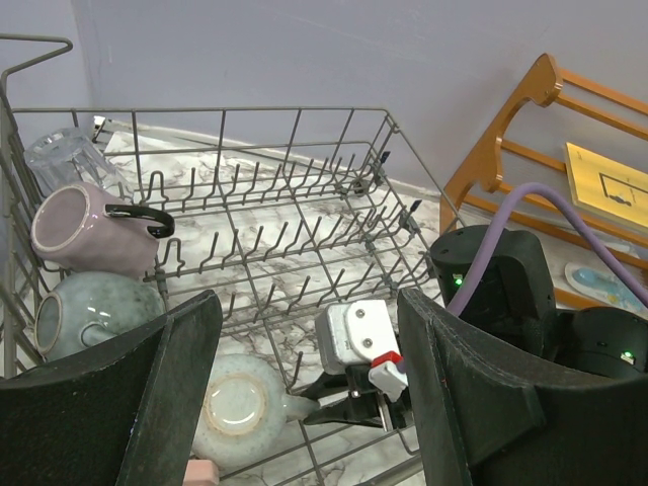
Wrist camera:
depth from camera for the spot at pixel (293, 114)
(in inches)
27.0 in from the camera.

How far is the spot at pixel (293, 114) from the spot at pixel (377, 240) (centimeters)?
approx 26.1 cm

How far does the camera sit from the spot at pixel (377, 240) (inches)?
I'd say 26.9 in.

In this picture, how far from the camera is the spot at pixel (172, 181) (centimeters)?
Maybe 62.8 cm.

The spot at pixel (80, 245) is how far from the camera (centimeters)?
It's about 36.0 cm away.

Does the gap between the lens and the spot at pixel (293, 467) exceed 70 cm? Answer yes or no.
No.

